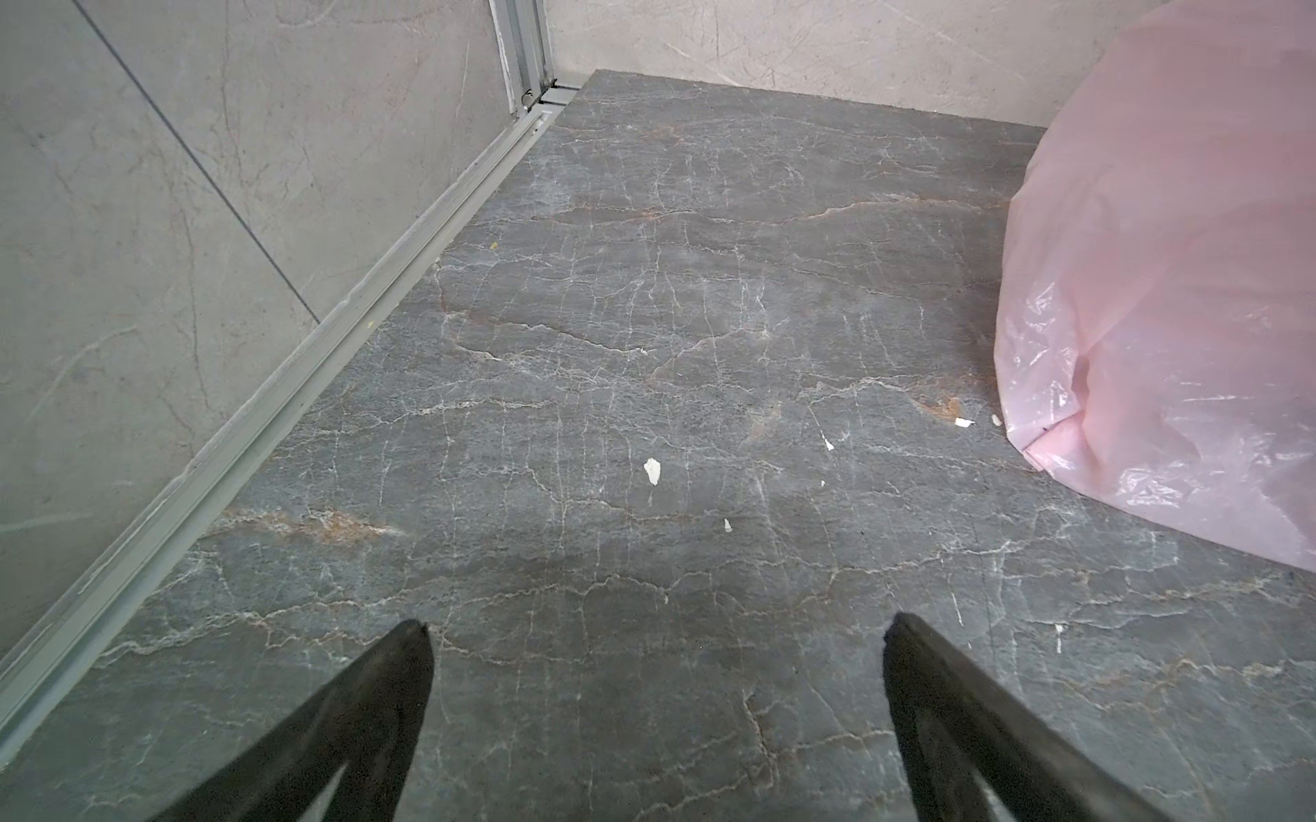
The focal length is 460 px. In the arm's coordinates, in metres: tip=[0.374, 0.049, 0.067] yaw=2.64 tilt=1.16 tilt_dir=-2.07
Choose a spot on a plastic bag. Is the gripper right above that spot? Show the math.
Plastic bag: at (1158, 312)
Spot straight below the gripper: (655, 703)
Offset right in the image: about 0.172 m
Offset up in the image: about 0.096 m
Image right, in the arm's axes = (cos(yaw), sin(yaw)) = (cos(2.64), sin(2.64)) = (-0.877, 0.481)
Image up, in the arm's axes = (-sin(yaw), cos(yaw)) = (-0.481, -0.877)
Move = offset right * image right + offset up * image up = 0.172 * (-0.877, 0.481) + 0.096 * (-0.481, -0.877) = (-0.197, -0.001) m
Target = tip + move = (0.374, 0.049) + (-0.197, -0.001) = (0.177, 0.048) m
Length of the move = sqrt((-0.197)^2 + (-0.001)^2) = 0.197 m
Lined up (within 0.02 m)? 0.197 >= 0.02, so no
